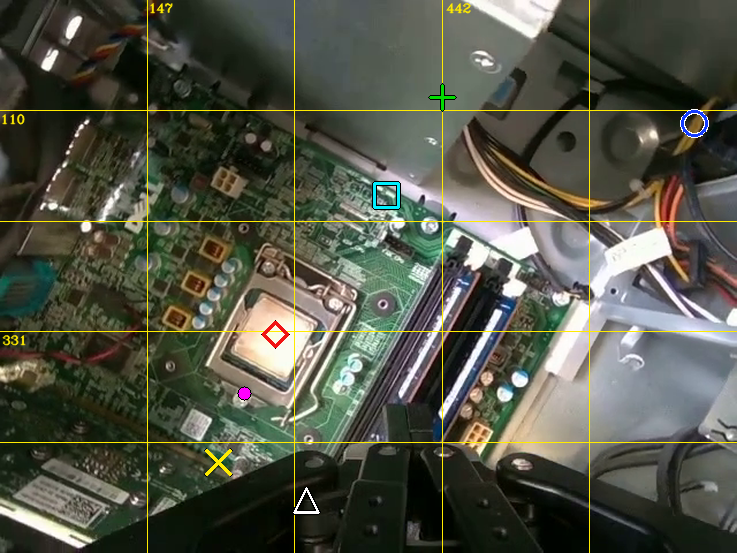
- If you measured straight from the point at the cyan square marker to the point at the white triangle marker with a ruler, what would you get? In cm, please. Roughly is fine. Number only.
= 15
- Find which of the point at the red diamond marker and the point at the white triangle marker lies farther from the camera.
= point at the red diamond marker
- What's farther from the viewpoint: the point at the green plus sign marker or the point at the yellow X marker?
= point at the yellow X marker
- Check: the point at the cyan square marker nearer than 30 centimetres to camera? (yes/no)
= yes
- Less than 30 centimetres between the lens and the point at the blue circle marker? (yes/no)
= yes
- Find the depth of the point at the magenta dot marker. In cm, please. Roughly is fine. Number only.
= 22
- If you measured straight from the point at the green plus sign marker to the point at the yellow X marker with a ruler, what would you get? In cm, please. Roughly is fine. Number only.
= 19
